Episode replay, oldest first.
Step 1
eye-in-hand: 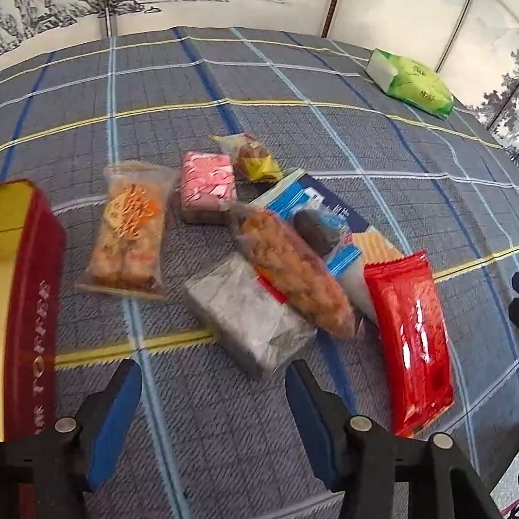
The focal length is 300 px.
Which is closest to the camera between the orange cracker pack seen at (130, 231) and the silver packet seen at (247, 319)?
the silver packet

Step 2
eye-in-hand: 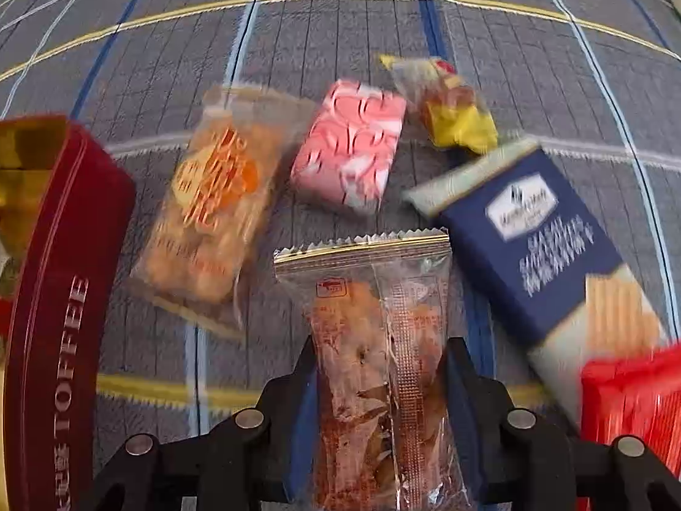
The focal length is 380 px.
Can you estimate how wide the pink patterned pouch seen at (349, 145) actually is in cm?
~3.2 cm

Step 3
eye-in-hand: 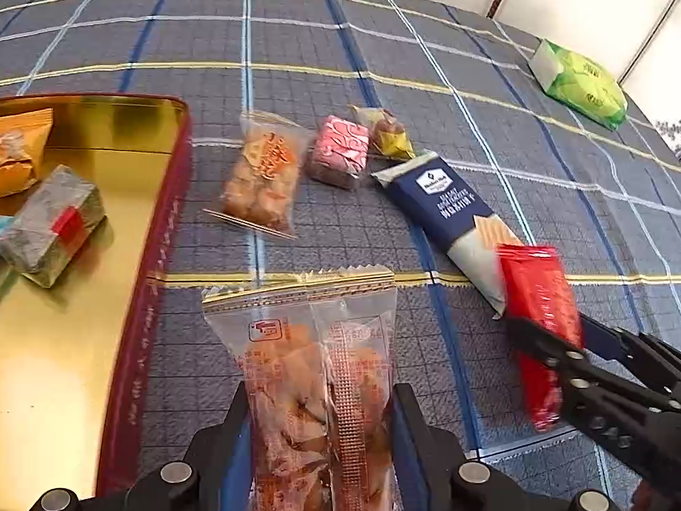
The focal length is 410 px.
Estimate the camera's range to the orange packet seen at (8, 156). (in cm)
~18.6 cm

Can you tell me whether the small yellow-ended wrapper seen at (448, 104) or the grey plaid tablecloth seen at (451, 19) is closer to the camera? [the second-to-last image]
the small yellow-ended wrapper

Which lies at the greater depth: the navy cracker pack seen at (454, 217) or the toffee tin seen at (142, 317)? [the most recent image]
the navy cracker pack

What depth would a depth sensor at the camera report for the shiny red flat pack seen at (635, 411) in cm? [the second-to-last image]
~9.9 cm

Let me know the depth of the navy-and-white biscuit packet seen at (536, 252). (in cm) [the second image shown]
~12.7 cm

